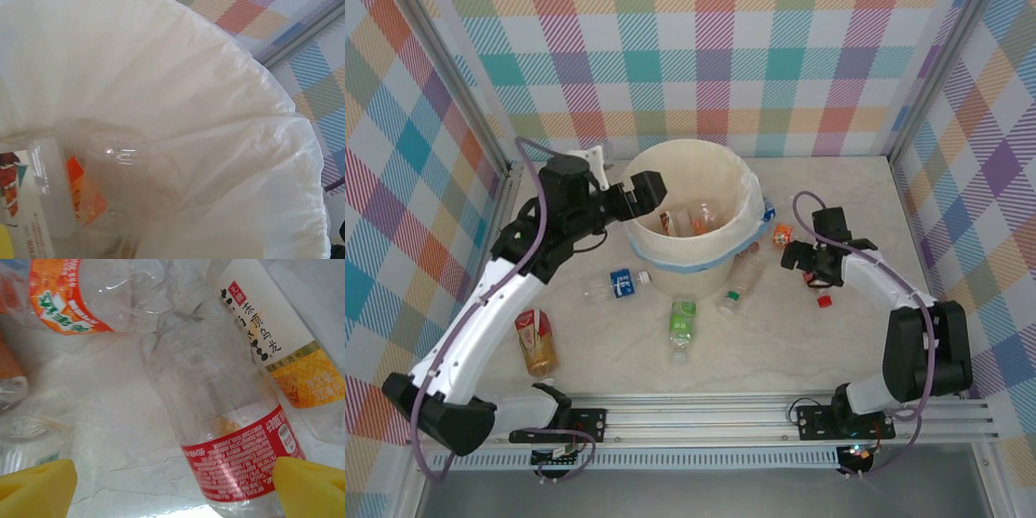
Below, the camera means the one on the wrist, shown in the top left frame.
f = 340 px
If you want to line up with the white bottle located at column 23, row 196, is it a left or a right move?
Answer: Left, judging by the image.
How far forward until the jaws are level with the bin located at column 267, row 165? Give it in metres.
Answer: Around 0.178 metres forward.
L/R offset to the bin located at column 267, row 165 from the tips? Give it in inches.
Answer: Around 3.1 inches right.
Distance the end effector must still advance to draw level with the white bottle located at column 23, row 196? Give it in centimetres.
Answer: Roughly 18.3 centimetres ahead of the tips.
